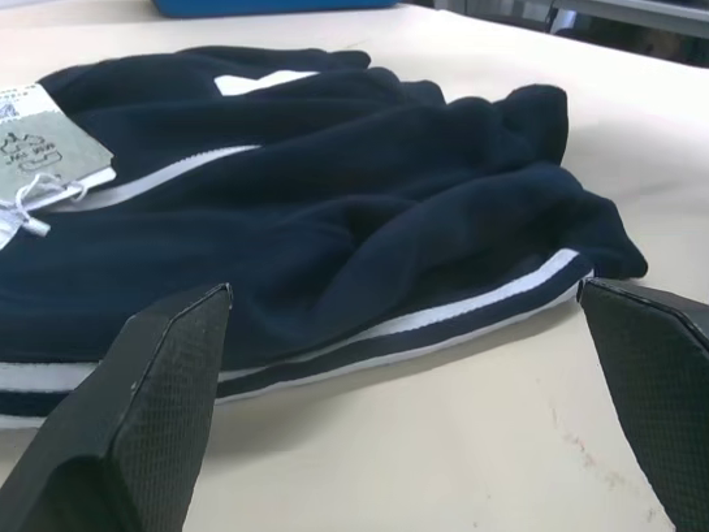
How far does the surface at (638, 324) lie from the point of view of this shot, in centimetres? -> 8.1 centimetres
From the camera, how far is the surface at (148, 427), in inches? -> 2.5 inches
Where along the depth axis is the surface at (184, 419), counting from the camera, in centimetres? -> 7.4 centimetres
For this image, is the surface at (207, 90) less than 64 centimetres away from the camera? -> Yep
